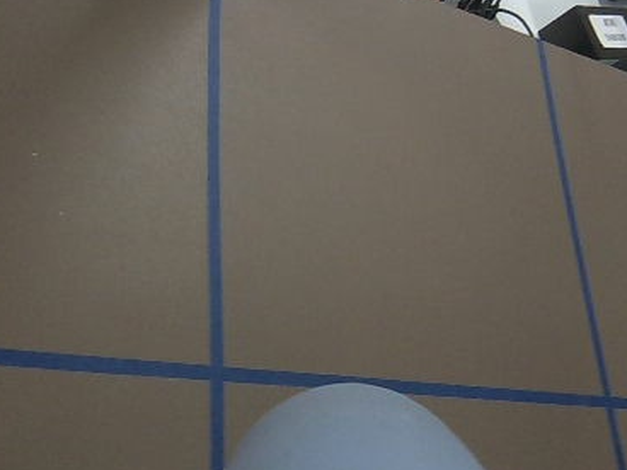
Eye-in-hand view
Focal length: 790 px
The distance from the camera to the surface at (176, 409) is 52 centimetres.
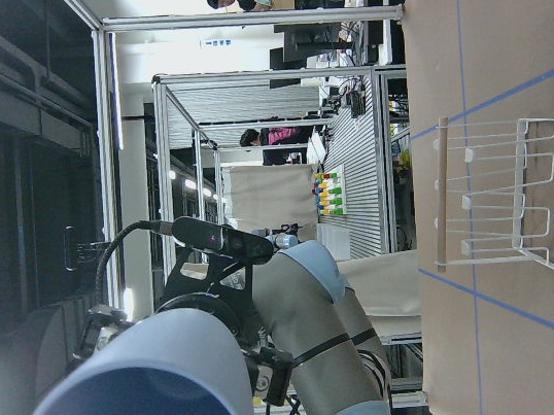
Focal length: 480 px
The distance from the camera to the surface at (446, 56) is 103 centimetres.
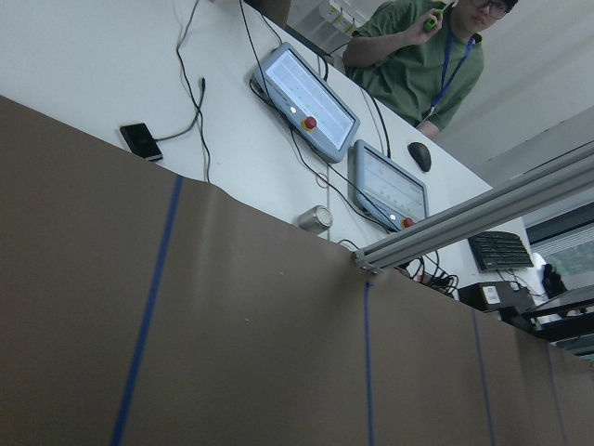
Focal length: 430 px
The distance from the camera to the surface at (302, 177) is 91 centimetres.
